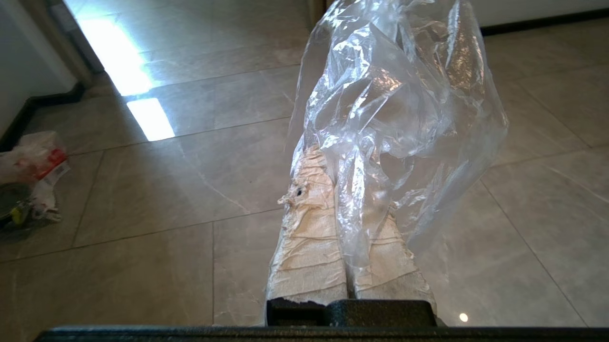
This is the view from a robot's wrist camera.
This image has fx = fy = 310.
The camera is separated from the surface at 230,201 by 0.93 m.
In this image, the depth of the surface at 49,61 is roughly 1.22 m.
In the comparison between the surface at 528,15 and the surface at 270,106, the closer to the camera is the surface at 270,106.
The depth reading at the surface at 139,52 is 1.60 m.
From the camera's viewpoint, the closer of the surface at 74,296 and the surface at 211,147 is the surface at 74,296.
